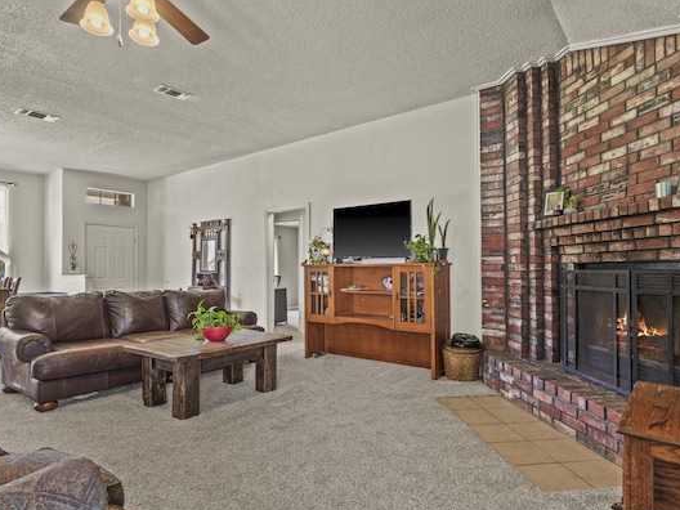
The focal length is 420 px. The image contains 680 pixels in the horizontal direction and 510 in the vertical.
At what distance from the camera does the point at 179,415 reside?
287cm

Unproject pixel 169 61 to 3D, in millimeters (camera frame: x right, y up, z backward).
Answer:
(-1446, 1637, -3610)

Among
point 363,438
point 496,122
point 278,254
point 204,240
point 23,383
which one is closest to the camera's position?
point 363,438

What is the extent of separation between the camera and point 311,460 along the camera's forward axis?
227 cm

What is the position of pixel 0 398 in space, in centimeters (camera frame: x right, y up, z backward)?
(-270, -114, -332)

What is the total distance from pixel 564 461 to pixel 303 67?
3480mm

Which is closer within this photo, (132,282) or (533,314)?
(533,314)

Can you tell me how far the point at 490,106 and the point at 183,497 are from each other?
13.3 ft

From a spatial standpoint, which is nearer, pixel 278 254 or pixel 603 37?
pixel 603 37

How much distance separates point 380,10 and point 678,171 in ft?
6.95

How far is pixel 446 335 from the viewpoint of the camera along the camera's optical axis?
13.9 ft

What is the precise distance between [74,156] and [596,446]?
730 centimetres

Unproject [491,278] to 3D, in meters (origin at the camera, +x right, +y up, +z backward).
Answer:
(1.46, -0.23, -4.11)

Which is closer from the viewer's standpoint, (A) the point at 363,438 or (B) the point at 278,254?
(A) the point at 363,438

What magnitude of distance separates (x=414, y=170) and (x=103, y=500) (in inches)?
174

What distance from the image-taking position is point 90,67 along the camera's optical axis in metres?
3.68

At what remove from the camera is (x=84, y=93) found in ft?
13.8

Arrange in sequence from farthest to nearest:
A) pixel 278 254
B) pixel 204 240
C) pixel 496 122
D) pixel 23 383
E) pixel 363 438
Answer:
pixel 278 254 → pixel 204 240 → pixel 496 122 → pixel 23 383 → pixel 363 438

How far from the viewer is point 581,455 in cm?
236

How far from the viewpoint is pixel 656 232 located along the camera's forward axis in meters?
2.48

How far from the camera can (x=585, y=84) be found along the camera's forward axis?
3283mm

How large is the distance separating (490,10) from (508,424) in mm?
2813

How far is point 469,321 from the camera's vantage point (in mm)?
4364
